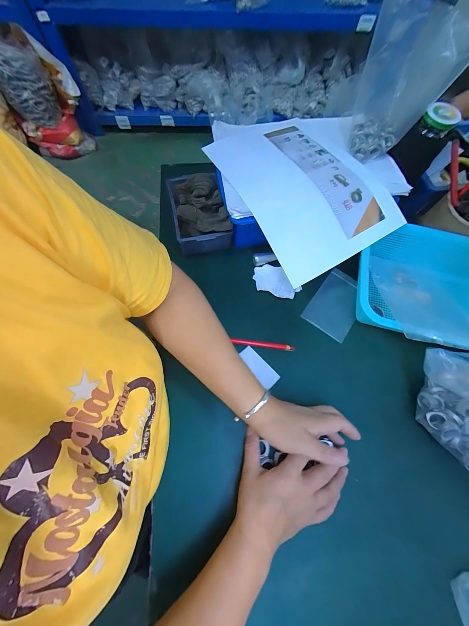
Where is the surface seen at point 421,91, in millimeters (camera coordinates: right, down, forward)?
(269, -318, 337)

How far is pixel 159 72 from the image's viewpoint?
60.45 inches

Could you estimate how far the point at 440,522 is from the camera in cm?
30.6

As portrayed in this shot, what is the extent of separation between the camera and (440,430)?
31.4cm

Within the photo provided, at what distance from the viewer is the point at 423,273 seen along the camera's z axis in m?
0.421

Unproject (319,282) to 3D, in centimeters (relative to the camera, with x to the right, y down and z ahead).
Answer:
(15.5, -5.6, 42.6)

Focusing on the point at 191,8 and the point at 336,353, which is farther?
the point at 191,8

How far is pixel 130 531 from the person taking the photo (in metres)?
0.205

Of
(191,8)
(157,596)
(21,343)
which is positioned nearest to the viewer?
(21,343)

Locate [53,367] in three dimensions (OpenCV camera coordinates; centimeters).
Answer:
(-11.5, 3.5, 14.9)

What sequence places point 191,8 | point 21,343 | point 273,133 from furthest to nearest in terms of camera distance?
1. point 191,8
2. point 273,133
3. point 21,343

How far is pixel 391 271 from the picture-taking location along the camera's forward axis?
0.418 meters

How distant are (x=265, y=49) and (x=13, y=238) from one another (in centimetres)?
182.2

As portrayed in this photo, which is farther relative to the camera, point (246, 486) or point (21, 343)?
point (246, 486)

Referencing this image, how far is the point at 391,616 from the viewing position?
26.8 centimetres

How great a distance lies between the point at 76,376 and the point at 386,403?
0.403 meters

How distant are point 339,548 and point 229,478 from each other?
0.155 meters

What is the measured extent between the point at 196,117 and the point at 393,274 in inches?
71.17

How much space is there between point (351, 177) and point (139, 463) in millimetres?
477

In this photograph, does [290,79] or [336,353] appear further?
[290,79]

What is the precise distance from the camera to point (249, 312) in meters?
0.402

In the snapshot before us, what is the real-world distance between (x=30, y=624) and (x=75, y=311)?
0.594ft

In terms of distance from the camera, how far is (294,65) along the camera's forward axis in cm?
130.0
